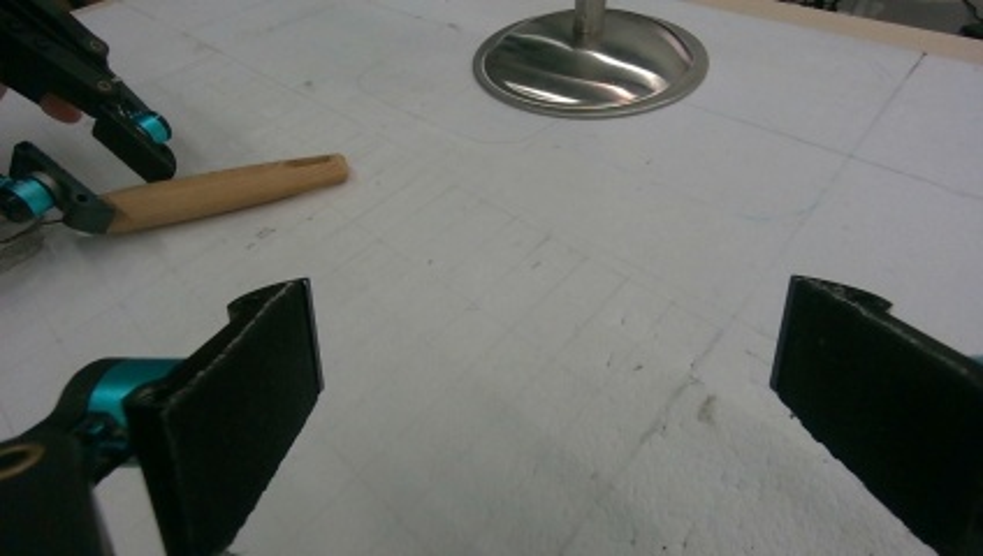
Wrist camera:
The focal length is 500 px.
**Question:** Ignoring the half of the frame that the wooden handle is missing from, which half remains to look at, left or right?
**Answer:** left

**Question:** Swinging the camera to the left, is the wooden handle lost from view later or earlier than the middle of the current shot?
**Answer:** later

